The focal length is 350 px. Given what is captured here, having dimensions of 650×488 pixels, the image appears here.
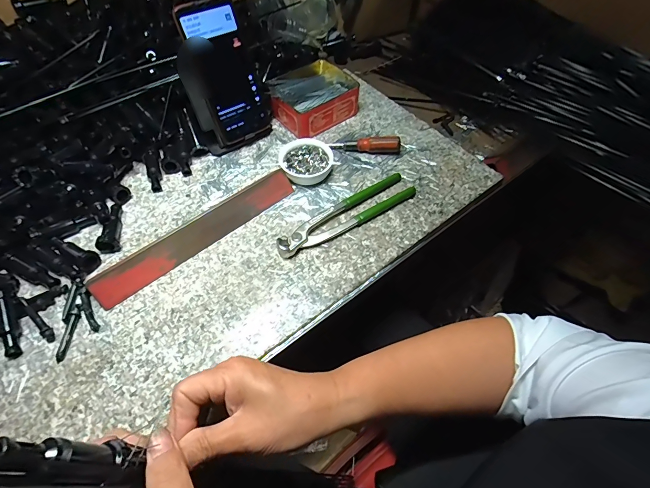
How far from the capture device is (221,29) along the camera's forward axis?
452mm

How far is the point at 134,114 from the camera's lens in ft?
1.594

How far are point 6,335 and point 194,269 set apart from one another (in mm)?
185

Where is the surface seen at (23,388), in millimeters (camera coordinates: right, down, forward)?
(-289, 138, 336)

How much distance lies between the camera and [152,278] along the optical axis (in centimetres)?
39.9

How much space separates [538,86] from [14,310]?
0.785 m

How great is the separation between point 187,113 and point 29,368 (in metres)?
0.364

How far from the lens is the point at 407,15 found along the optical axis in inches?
31.66

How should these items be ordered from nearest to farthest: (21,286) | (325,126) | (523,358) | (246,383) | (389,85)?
(246,383) → (523,358) → (21,286) → (325,126) → (389,85)

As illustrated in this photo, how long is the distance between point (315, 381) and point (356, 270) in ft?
0.587

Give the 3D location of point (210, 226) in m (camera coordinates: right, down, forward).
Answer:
(-0.140, -0.022, 0.433)

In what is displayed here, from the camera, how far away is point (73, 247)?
411 millimetres

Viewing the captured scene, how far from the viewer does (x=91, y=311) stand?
377 millimetres

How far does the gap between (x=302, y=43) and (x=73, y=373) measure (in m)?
0.652

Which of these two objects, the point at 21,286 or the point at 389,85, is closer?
the point at 21,286

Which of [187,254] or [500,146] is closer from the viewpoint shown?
[187,254]

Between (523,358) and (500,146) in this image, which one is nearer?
(523,358)

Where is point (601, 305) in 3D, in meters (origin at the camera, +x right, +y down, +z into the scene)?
(0.876, 0.195, 1.114)

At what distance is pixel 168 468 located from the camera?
20.3 cm

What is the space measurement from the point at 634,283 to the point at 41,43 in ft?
4.748

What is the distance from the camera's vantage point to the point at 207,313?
15.00 inches

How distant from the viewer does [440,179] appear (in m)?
0.500

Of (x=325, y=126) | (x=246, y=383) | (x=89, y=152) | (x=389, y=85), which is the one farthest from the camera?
(x=389, y=85)
